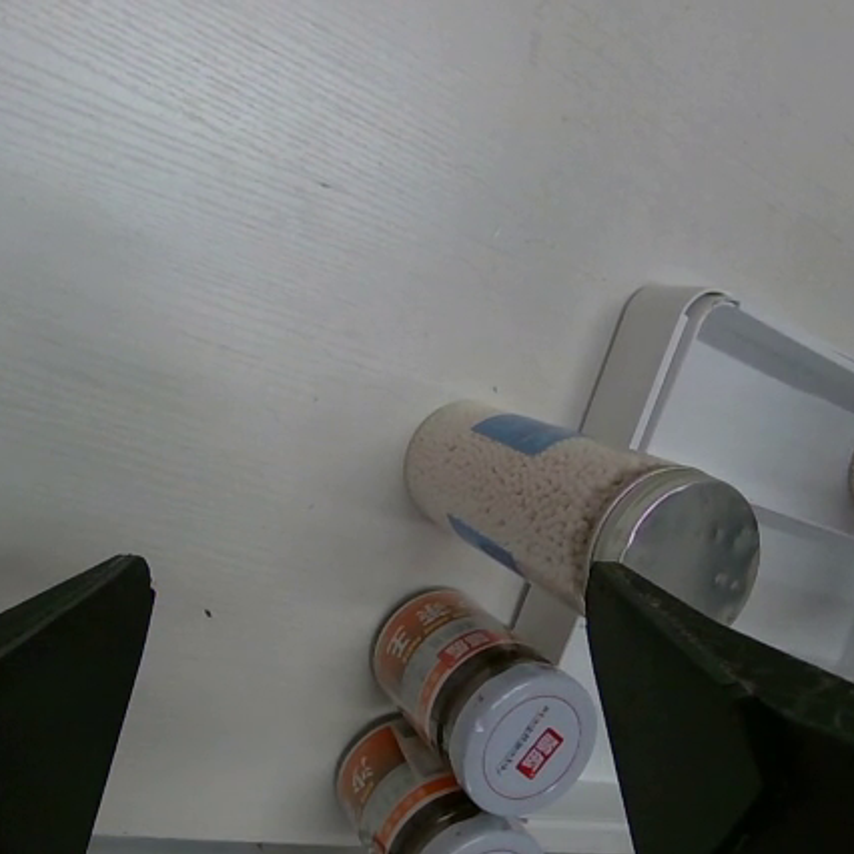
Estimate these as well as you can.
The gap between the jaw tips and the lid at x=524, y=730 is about 177 millimeters.
